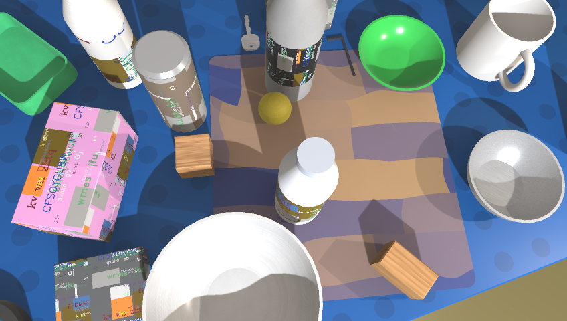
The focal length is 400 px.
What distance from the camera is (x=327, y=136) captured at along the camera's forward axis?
0.50 meters

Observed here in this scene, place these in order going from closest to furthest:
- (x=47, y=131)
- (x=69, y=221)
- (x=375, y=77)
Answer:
(x=69, y=221) → (x=47, y=131) → (x=375, y=77)

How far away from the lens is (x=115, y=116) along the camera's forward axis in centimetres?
41.3

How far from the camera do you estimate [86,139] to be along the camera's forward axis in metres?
0.40

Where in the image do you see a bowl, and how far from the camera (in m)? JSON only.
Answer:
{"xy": [402, 53], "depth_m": 0.537}

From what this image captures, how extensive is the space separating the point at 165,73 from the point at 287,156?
134mm

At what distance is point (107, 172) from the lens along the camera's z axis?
41.2 centimetres

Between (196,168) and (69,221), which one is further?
(196,168)

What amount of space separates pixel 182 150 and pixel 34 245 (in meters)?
0.19

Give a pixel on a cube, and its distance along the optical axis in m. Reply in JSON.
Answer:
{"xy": [194, 156], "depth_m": 0.440}

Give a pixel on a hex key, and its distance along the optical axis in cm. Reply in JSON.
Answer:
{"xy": [346, 51], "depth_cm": 53.4}

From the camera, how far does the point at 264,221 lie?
395mm

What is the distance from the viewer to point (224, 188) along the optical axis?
1.539 feet

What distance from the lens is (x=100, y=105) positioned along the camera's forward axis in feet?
1.63

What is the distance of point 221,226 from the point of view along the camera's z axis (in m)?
0.41

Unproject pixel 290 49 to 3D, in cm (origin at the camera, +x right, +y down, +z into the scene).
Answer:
(0.7, -11.0, 40.2)

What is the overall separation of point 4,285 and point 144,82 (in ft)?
0.87

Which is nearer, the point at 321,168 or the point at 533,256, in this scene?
the point at 321,168

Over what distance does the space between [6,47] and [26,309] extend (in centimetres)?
32.4

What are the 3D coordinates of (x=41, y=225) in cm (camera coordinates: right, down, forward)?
(-22.6, 6.0, 37.5)
